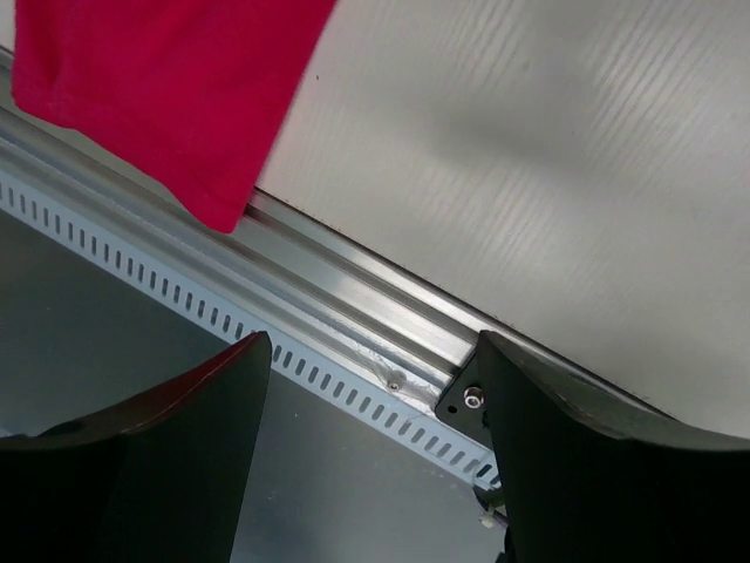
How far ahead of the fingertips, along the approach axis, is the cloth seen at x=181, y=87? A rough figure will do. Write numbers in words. Sixteen centimetres.
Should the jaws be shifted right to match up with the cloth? No.
